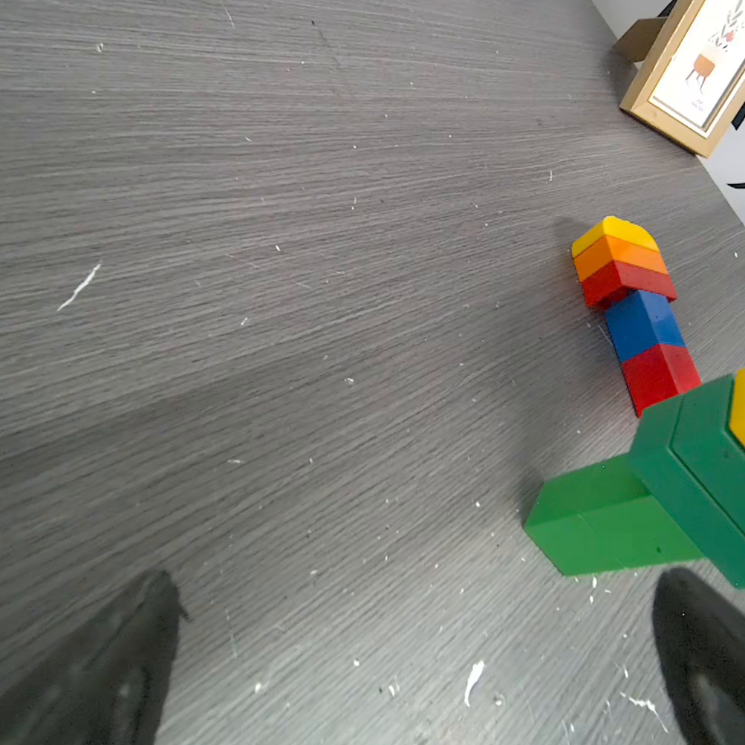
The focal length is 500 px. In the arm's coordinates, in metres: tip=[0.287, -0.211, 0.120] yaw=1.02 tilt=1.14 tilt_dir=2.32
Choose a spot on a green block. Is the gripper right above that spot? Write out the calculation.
Green block: at (599, 526)
Spot straight below the gripper: (257, 636)
Offset right in the picture ~ 0.128 m
Offset up in the picture ~ 0.040 m
Picture right, in the arm's axes = (cos(yaw), sin(yaw)) = (cos(1.02), sin(1.02)) = (0.523, 0.852)
Picture up, in the arm's axes = (-sin(yaw), cos(yaw)) = (-0.852, 0.523)
Move = offset right * picture right + offset up * picture up = 0.128 * (0.523, 0.852) + 0.040 * (-0.852, 0.523) = (0.033, 0.130) m
Goal = tip + move = (0.287, -0.211) + (0.033, 0.130) = (0.320, -0.081) m
Length of the move = sqrt(0.033**2 + 0.130**2) = 0.134 m
Lined up (within 0.02 m)? 0.134 >= 0.02, so no
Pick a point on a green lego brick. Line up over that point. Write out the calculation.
Green lego brick: at (708, 449)
Spot straight below the gripper: (257, 636)
Offset right in the picture ~ 0.116 m
Offset up in the picture ~ 0.049 m
Picture right, in the arm's axes = (cos(yaw), sin(yaw)) = (cos(1.02), sin(1.02)) = (0.523, 0.852)
Picture up, in the arm's axes = (-sin(yaw), cos(yaw)) = (-0.852, 0.523)
Move = offset right * picture right + offset up * picture up = 0.116 * (0.523, 0.852) + 0.049 * (-0.852, 0.523) = (0.019, 0.124) m
Goal = tip + move = (0.287, -0.211) + (0.019, 0.124) = (0.306, -0.087) m
Length of the move = sqrt(0.019**2 + 0.124**2) = 0.125 m
Lined up before the move (within 0.02 m)? 0.125 >= 0.02, so no
